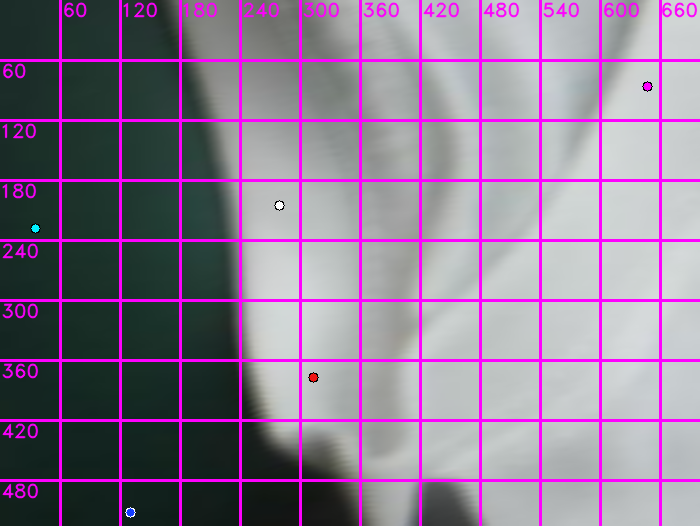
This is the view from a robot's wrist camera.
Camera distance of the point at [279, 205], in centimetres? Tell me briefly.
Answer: The distance between the lens and the point at [279, 205] is 12.6 centimeters.
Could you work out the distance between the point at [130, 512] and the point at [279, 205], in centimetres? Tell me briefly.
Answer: The 3D distance between the point at [130, 512] and the point at [279, 205] comes to 3.9 centimeters.
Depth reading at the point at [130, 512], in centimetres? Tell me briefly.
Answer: The range from the camera to the point at [130, 512] is 12.0 centimeters.
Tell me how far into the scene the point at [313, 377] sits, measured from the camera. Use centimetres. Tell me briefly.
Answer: In this image, the depth of the point at [313, 377] is roughly 12.4 centimeters.
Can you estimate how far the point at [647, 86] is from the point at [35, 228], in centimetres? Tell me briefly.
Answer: The distance from the point at [35, 228] to the point at [647, 86] is 7.8 centimeters.
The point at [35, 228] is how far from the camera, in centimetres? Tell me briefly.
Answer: Measured from the camera, the point at [35, 228] is 12.0 centimeters away.
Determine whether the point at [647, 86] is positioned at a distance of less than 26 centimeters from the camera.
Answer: yep
